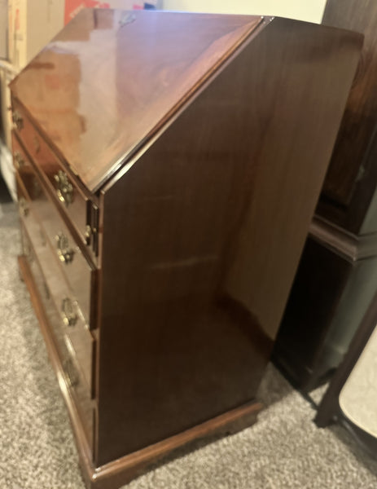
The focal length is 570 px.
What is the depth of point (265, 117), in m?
1.116
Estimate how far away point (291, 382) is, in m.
1.860
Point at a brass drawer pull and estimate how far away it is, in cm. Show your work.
Pixel: (63, 187)
Opposite edges: (59, 170), (68, 204)
Apparent span = sqrt((68 - 59)^2 + (204 - 170)^2) = 35 px
Physical span ≈ 7.7 cm
Distance from the camera = focal length * physical span / apparent span = 570 * 7.7 / 35 = 125.4 cm
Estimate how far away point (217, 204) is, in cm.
116.7
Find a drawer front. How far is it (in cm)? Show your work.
Pixel: (62, 343)
Opposite edges: (21, 224), (91, 446)
Apparent span = sqrt((91 - 21)^2 + (446 - 224)^2) = 233 px
Physical span ≈ 64.1 cm
Distance from the camera = focal length * physical span / apparent span = 570 * 64.1 / 233 = 156.8 cm
